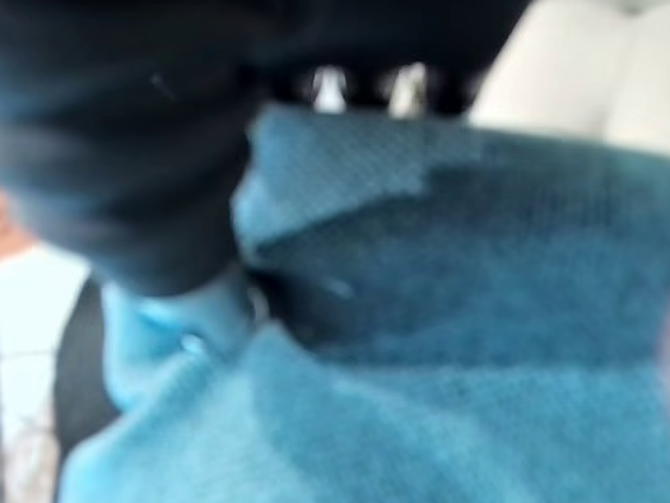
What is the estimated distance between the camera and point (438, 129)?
10.3 cm

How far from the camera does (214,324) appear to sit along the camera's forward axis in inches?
4.08

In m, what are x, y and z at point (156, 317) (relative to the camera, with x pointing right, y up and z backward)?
(-0.047, -0.018, -0.107)

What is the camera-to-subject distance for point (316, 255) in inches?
4.06

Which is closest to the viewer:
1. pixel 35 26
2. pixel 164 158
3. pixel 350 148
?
pixel 35 26

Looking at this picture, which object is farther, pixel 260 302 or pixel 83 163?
pixel 260 302

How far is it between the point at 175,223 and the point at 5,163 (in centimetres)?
2.6

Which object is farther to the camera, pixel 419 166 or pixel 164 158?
pixel 419 166

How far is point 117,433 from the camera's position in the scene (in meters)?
0.109

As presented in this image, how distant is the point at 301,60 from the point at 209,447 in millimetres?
100

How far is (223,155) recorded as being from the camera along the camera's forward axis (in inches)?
2.85

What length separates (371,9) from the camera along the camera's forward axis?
7.0 centimetres

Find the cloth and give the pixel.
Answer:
(485, 387)

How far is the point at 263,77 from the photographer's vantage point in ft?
0.242

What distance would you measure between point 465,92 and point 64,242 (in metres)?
0.091

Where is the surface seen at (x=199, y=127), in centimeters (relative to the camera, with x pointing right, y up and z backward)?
(-2.2, 2.0, -6.6)

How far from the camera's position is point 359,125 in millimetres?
98

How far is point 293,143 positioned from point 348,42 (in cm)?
2.9
